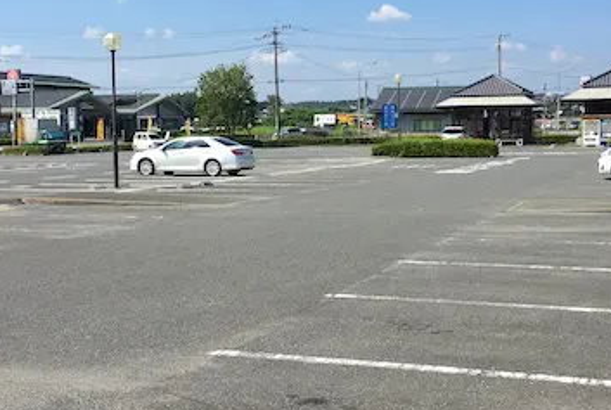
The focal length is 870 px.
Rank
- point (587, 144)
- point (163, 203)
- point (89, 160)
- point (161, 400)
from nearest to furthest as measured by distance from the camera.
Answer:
point (161, 400), point (163, 203), point (89, 160), point (587, 144)

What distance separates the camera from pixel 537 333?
692 centimetres

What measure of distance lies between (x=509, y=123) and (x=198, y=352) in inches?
2564

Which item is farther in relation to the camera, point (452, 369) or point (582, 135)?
point (582, 135)

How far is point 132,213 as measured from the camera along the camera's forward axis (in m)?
17.7

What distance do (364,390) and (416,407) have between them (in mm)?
442

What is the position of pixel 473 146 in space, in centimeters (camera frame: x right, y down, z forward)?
(879, -308, 4587)

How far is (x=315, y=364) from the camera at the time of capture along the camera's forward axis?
6.03m

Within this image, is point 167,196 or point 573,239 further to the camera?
point 167,196

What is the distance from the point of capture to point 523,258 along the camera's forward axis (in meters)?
10.8

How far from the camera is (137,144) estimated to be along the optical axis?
194 feet

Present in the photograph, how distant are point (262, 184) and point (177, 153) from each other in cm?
589

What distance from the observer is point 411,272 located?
9797 millimetres

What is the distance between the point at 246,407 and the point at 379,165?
112ft

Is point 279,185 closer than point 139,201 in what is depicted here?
No

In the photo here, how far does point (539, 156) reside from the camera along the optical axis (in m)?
45.5

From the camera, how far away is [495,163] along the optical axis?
38902 millimetres

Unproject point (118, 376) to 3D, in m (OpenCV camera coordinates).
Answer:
(-1.24, 1.14, 5.78)

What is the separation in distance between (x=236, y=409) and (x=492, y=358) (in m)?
2.03

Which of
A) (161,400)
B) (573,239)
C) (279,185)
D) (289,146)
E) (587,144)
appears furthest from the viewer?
(289,146)

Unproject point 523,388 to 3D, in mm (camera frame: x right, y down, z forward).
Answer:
(1361, 1146, 5437)

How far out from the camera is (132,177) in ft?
101

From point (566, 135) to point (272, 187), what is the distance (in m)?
60.6
